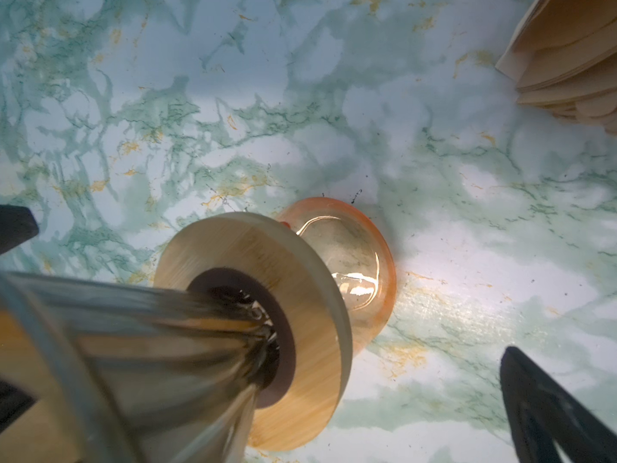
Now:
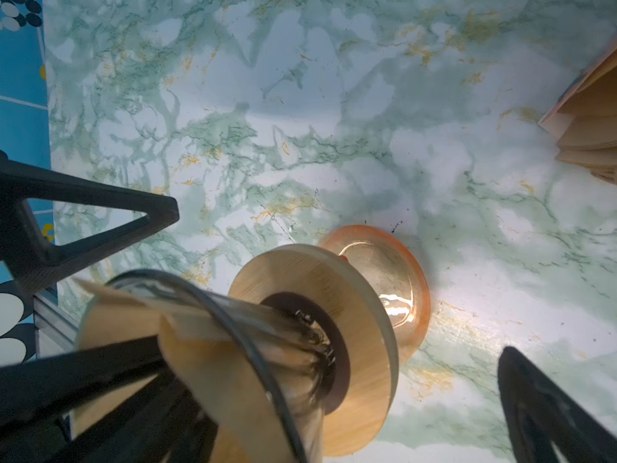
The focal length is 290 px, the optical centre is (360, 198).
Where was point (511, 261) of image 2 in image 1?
[477, 220]
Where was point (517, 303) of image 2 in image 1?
[485, 264]
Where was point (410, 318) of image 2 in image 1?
[377, 294]
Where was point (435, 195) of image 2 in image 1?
[394, 158]
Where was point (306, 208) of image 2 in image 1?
[259, 186]
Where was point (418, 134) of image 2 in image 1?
[371, 92]
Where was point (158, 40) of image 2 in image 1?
[81, 13]
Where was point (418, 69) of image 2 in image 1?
[366, 19]
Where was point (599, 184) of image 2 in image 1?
[561, 127]
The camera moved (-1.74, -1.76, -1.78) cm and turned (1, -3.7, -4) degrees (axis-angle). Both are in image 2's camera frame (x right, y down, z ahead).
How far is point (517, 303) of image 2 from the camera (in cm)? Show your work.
In image 1: (485, 264)
Lens distortion: small, but non-square pixels can throw off triangulation
Estimated depth: about 19.2 cm
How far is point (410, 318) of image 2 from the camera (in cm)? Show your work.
In image 1: (377, 294)
Lens distortion: small, but non-square pixels can throw off triangulation
Estimated depth: about 21.5 cm
